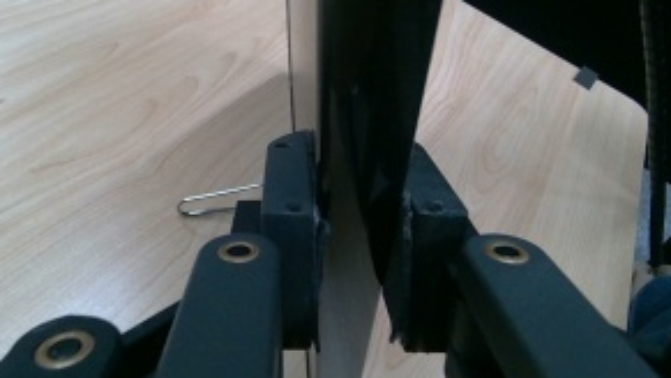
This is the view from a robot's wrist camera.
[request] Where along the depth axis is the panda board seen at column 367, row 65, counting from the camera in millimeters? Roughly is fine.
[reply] 69
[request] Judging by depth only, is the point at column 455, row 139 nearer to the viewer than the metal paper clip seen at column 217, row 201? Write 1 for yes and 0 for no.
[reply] 0
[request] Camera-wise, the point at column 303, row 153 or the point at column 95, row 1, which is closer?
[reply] point at column 303, row 153
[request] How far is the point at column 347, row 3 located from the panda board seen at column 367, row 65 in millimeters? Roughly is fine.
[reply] 9
